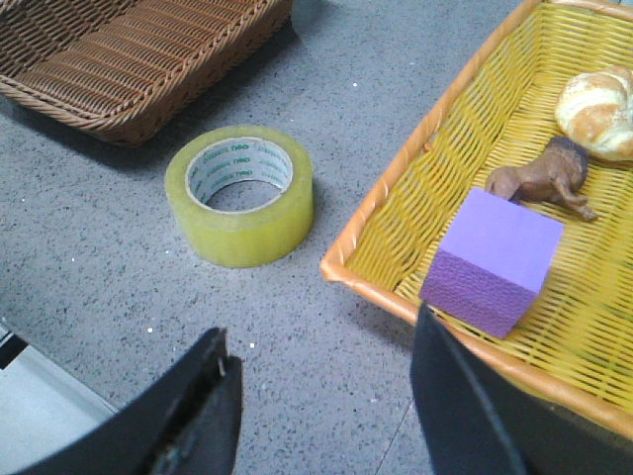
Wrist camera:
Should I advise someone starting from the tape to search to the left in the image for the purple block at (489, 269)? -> no
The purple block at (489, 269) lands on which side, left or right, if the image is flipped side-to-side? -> left
